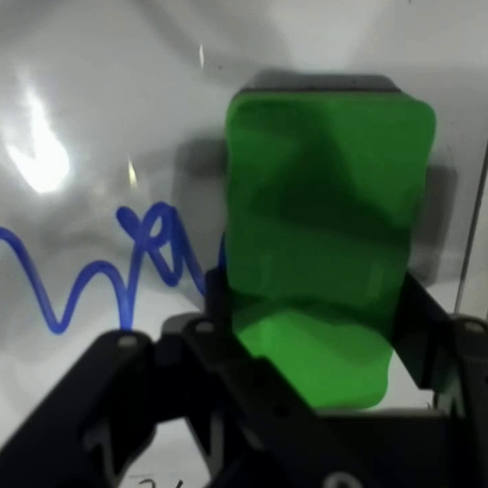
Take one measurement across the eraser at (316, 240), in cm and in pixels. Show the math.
Actual size ≈ 5.4 cm
Edge pixels: (224, 236), (410, 245)
Size in pixels = √((410 − 224)² + (245 − 236)²) = 186 px
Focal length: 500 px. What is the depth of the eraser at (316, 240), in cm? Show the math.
Depth = focal length × actual size / size in pixels = 500 × 5.4 / 186 = 14.5 cm
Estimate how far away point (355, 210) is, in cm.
14.0
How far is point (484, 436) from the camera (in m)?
0.079
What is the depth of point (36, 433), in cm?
8.8
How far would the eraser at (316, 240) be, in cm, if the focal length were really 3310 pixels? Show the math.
Depth = focal length × actual size / size in pixels = 3310 × 5.4 / 186 = 96.1 cm
